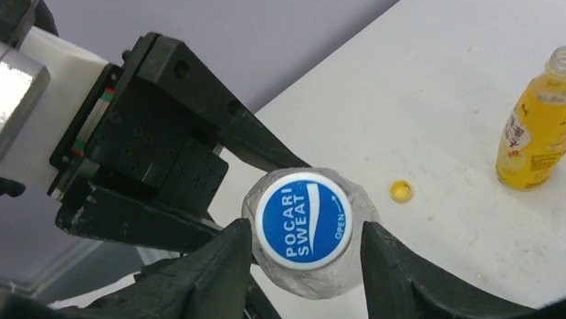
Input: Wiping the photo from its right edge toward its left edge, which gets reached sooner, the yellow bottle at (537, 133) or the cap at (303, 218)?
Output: the yellow bottle
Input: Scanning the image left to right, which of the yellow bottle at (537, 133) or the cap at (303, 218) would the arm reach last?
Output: the yellow bottle
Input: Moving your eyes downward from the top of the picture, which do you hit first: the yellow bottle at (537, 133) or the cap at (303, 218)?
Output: the yellow bottle
